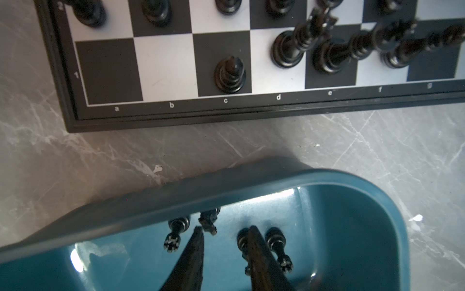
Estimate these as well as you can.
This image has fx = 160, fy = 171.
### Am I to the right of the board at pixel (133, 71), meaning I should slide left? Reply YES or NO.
YES.

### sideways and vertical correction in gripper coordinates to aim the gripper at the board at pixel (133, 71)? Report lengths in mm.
Left 57 mm, up 79 mm.

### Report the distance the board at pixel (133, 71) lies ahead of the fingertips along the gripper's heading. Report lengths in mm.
50 mm.

